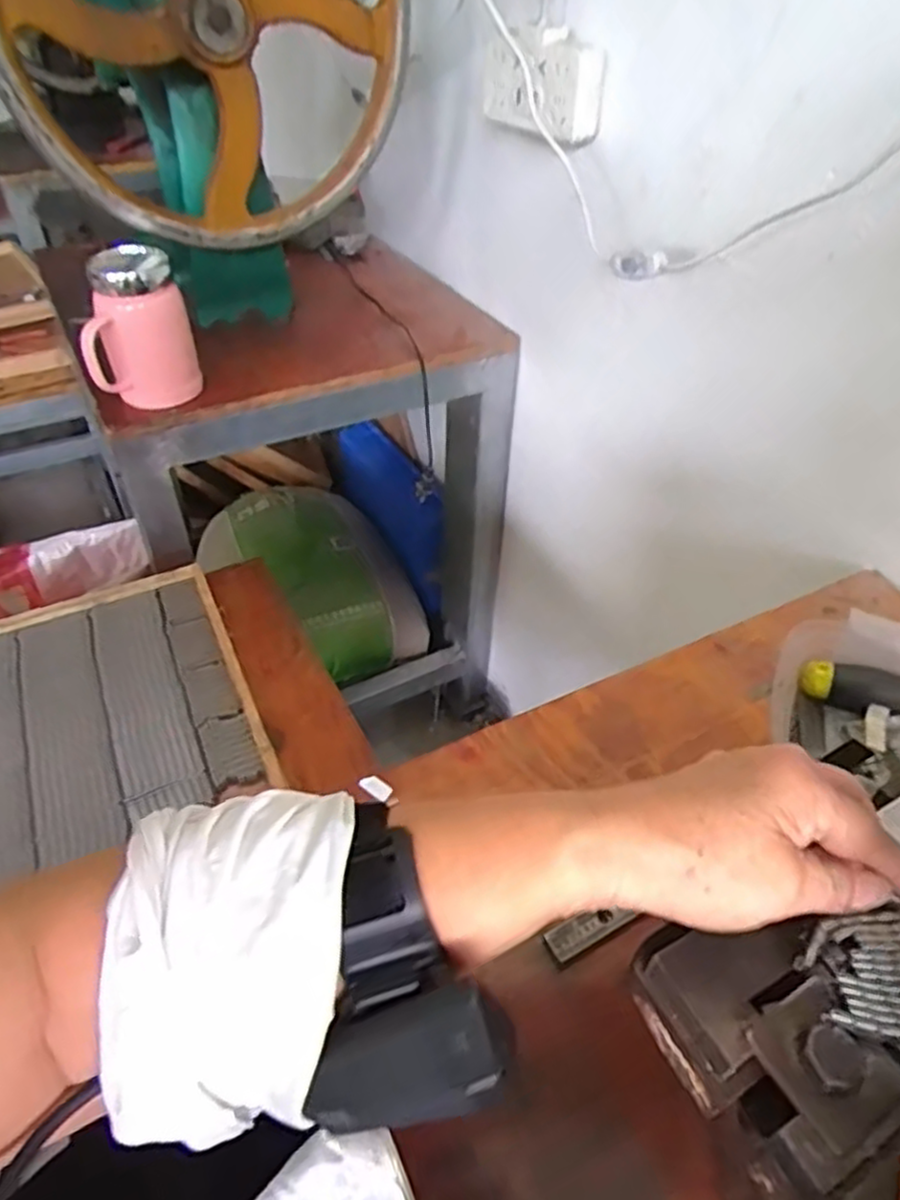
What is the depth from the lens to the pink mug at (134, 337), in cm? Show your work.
Edge pixels: (113, 246), (152, 411)
Real span parallel to the image plane ≈ 17.3 cm
Span in the image = √((152 - 113)² + (411 - 246)²) = 170 px
Focal length ≈ 720 px
Distance = focal length × real span / span in the image = 720 × 17.3 / 170 = 73.3 cm
